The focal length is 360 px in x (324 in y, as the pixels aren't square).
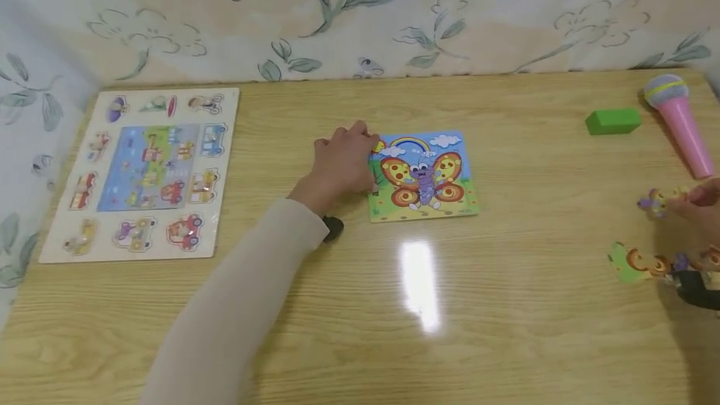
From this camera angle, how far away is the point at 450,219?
486 millimetres

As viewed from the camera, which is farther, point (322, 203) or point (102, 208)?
point (102, 208)

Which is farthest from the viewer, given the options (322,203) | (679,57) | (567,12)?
(679,57)

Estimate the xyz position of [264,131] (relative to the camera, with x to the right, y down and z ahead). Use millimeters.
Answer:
(-144, -119, 552)

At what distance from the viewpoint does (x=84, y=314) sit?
47.3cm

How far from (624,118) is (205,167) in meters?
0.615

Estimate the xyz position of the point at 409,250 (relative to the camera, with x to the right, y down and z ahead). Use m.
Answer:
(0.064, 0.069, 0.473)

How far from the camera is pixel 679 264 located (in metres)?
0.448

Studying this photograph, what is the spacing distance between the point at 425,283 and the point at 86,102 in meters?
0.613

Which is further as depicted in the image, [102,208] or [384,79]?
[384,79]

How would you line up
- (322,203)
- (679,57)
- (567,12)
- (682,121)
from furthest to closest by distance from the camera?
(679,57), (682,121), (567,12), (322,203)

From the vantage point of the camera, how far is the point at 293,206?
0.369 m

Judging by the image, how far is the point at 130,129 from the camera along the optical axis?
1.872 feet

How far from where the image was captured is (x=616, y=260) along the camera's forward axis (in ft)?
1.490

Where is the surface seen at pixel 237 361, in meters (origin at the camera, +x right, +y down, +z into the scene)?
(-0.096, 0.140, 0.307)

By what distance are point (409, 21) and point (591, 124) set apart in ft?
1.040

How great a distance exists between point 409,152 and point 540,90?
25.5 cm

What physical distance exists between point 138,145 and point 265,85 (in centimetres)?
21.5

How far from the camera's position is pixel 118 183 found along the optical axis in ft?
1.759

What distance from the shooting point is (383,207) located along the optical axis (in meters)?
0.497

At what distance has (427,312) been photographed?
449 mm

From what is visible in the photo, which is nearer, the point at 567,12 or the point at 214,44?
the point at 567,12

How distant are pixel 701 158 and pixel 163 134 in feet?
2.586
